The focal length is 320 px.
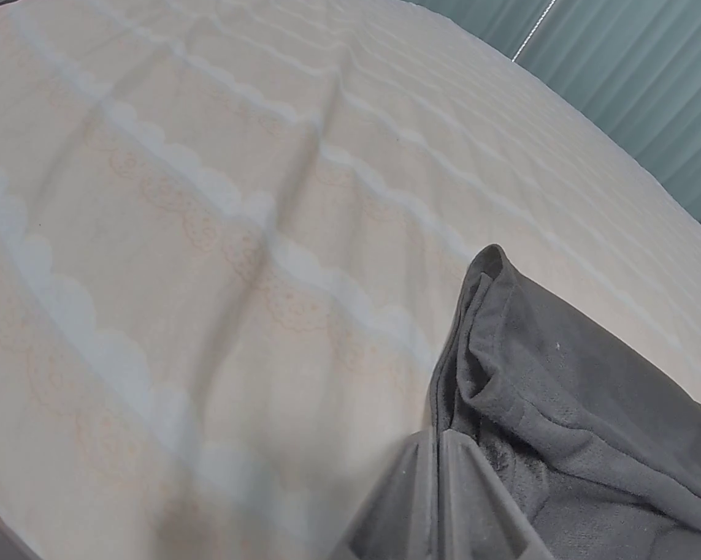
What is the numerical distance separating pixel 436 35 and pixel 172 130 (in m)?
0.697

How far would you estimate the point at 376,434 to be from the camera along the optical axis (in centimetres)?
10.3

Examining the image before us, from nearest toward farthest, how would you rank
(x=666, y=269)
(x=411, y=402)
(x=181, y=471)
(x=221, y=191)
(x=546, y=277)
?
(x=181, y=471) < (x=411, y=402) < (x=221, y=191) < (x=546, y=277) < (x=666, y=269)

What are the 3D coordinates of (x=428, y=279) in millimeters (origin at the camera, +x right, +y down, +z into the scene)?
(37, 0, 152)

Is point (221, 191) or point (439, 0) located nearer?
point (221, 191)

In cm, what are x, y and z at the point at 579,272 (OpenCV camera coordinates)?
(17.2, -0.5, 20.0)

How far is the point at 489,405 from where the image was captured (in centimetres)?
9.5

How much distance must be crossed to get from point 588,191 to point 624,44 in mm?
1346

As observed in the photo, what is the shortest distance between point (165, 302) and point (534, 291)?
0.541ft

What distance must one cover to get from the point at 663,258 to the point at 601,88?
1.289 meters

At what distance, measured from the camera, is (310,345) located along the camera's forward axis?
116 millimetres

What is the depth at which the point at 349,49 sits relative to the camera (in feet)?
0.968

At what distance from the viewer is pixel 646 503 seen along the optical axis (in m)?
0.087

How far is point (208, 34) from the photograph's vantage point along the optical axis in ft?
0.737

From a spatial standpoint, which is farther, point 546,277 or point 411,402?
point 546,277

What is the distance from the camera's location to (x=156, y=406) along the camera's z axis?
8.8cm

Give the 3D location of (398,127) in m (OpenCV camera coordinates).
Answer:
(0.033, -0.119, 0.231)

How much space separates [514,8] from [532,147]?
53.36 inches

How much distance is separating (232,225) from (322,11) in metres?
0.429

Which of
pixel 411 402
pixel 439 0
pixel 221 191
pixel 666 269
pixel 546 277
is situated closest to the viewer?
pixel 411 402

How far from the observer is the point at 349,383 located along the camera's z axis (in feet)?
0.366

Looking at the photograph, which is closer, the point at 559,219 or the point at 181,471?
the point at 181,471

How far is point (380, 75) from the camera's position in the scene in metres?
0.286
